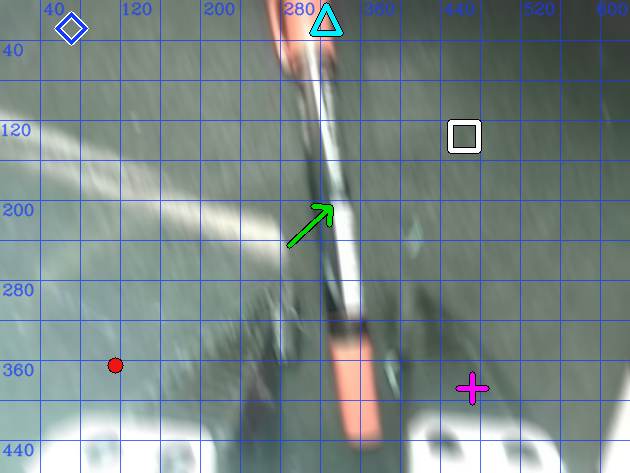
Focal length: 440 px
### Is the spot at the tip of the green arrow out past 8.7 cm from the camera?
yes

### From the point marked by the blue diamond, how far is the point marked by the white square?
around 12.1 cm

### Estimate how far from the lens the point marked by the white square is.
around 14.0 cm

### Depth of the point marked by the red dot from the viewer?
around 12.6 cm

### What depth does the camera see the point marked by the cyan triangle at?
around 12.8 cm

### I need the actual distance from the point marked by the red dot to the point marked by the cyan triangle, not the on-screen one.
around 11.5 cm

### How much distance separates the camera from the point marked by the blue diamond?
around 12.9 cm

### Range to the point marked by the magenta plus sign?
around 9.2 cm

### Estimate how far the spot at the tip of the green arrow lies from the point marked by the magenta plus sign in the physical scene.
around 6.0 cm

